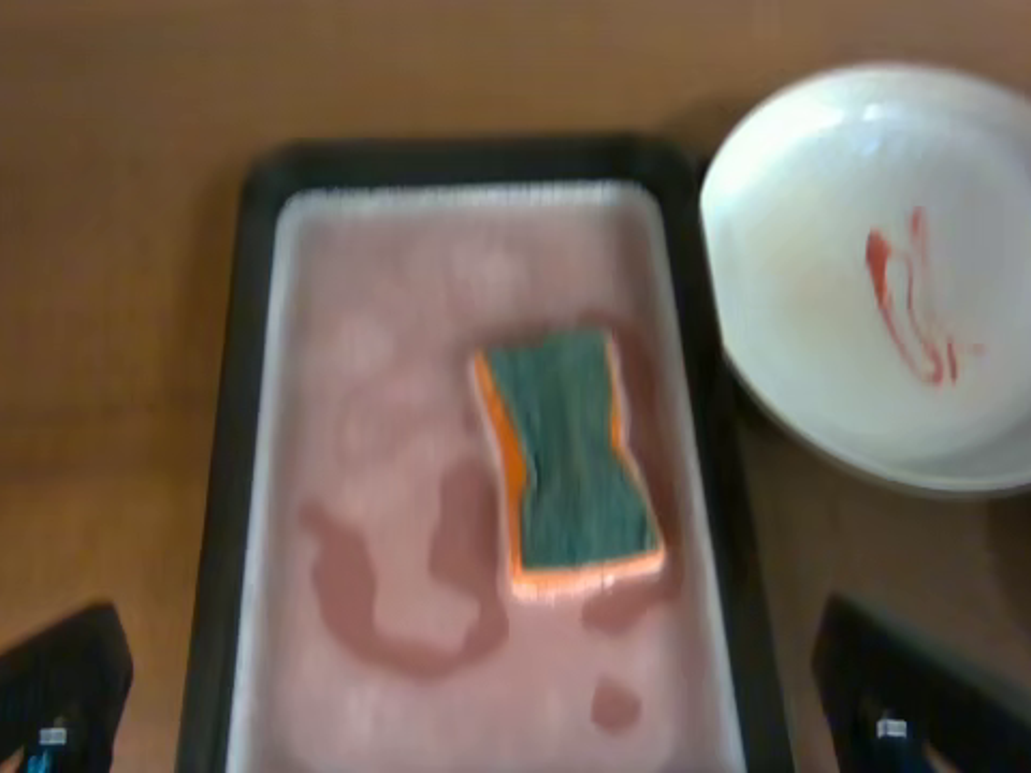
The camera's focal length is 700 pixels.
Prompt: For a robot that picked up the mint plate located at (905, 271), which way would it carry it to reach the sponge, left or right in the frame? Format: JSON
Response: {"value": "left"}

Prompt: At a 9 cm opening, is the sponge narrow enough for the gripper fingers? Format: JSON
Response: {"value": true}

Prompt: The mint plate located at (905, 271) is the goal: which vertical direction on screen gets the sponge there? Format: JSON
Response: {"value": "up"}

